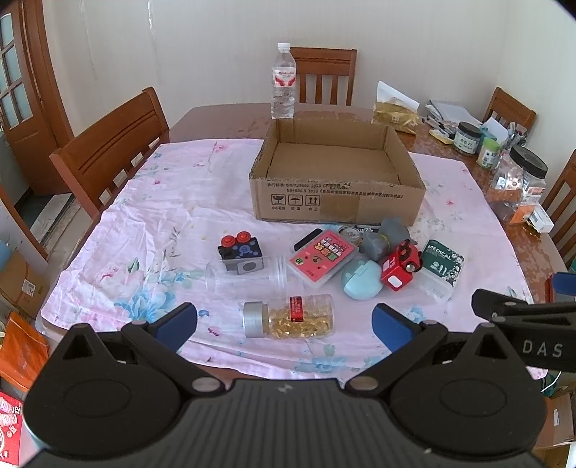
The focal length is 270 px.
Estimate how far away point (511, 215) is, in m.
0.385
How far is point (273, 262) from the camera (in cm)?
35.2
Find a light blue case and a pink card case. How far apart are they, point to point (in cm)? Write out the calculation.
Light blue case: at (361, 279), depth ≈ 30.9 cm
Pink card case: at (322, 257), depth ≈ 33.4 cm
Gap in the image plane ≈ 5.1 cm
Depth gap = 33.4 − 30.9 = 2.5 cm
Distance = √(gap in the image plane² + depth gap²) = √(5.1² + 2.5²) = 5.7 cm
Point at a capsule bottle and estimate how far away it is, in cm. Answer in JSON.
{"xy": [289, 316], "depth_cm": 25.4}
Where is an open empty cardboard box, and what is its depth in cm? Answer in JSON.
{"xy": [338, 201], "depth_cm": 36.8}
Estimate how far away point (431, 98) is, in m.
1.241
